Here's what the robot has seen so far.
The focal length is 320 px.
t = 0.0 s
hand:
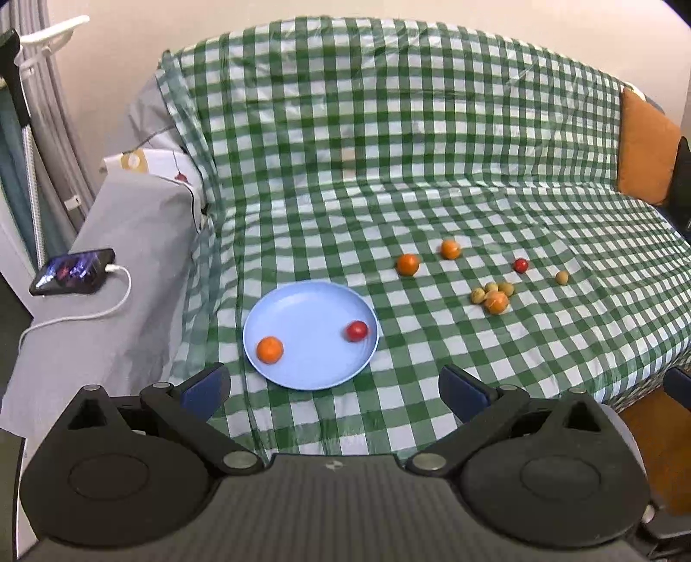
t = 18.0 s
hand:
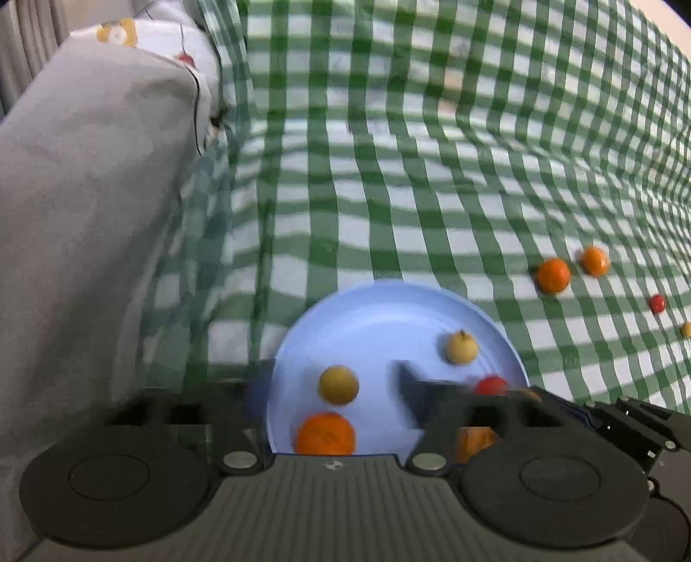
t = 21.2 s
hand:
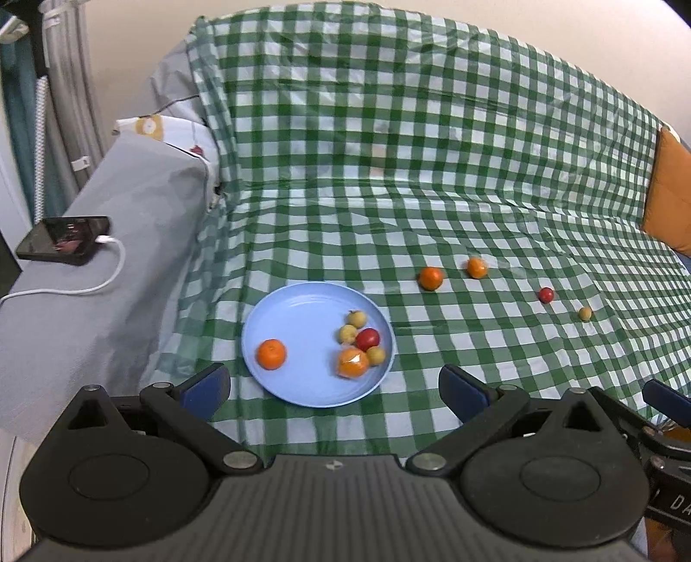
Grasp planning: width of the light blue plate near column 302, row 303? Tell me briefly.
Around 0.197 m across.
